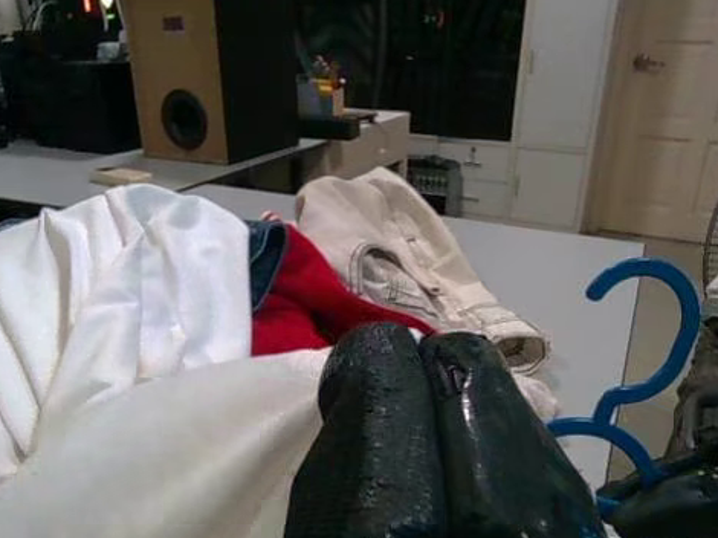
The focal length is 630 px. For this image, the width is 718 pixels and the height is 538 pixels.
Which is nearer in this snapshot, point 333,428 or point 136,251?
point 333,428

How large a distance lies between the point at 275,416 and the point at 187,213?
29.0 cm

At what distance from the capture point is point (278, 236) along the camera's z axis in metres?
0.415

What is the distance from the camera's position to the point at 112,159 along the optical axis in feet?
4.010

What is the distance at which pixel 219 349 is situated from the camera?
0.319m

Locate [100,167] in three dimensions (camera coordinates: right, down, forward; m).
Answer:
(-0.439, -0.170, 1.071)

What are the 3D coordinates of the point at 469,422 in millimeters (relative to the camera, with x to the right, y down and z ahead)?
(12, 17, 68)

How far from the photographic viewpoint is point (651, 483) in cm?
25.5

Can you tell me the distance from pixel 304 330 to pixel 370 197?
0.950ft

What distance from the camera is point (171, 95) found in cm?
118.8

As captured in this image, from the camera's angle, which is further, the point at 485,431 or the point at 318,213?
the point at 318,213

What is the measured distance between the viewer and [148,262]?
332mm

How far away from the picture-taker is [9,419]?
9.49 inches

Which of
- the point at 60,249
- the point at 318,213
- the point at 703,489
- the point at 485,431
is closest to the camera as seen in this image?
the point at 485,431

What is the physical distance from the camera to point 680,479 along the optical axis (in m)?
0.248

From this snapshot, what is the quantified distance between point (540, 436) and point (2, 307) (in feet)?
0.974

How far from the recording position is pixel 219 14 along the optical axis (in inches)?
43.17

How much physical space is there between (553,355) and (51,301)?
384 millimetres

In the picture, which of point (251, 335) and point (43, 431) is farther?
point (251, 335)

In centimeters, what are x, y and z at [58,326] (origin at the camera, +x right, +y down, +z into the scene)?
(-13.6, 2.6, 28.2)

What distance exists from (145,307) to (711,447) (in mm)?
266

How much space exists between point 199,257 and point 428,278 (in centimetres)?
28.4

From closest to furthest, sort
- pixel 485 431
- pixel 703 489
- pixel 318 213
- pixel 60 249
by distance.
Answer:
1. pixel 485 431
2. pixel 703 489
3. pixel 60 249
4. pixel 318 213
